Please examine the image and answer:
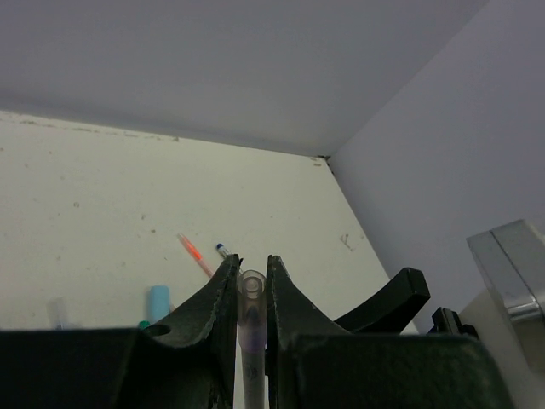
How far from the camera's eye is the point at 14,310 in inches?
13.73

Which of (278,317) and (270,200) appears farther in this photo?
(270,200)

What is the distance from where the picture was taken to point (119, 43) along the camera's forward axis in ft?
1.562

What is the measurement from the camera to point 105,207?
0.475 metres

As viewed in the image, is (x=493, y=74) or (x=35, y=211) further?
(x=493, y=74)

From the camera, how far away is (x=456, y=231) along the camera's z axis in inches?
28.95

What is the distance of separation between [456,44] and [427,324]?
0.645 m

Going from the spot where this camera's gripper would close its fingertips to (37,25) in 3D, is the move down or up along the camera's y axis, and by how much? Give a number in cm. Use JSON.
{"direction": "up", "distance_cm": 25.6}

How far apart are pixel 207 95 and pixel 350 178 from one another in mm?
486

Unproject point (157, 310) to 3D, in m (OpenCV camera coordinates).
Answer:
(-0.152, 0.132, 0.420)

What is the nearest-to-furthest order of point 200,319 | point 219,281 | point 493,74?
point 200,319
point 219,281
point 493,74

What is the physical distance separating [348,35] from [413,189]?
39.1cm

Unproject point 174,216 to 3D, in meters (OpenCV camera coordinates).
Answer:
(-0.168, 0.014, 0.537)

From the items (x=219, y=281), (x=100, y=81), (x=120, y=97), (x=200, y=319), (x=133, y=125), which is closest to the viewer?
(x=200, y=319)

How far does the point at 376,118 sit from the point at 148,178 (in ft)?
2.026

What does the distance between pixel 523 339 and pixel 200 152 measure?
616 mm

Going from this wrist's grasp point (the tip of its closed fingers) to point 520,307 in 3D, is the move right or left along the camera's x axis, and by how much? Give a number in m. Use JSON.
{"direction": "right", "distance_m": 0.086}

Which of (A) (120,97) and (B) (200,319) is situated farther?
(A) (120,97)

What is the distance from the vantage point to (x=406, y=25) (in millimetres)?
659

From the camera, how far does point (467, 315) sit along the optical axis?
15.8cm

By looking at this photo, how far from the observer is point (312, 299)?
60.7 centimetres

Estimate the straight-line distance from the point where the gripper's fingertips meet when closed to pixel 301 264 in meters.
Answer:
0.506

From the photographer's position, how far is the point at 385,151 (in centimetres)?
86.7

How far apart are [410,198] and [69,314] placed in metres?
0.728

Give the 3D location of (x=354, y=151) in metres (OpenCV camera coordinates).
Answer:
(0.217, -0.157, 0.937)

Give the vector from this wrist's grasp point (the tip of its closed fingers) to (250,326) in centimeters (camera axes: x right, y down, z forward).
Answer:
(-0.3, 2.3, -1.7)

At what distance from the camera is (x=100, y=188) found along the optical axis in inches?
19.20
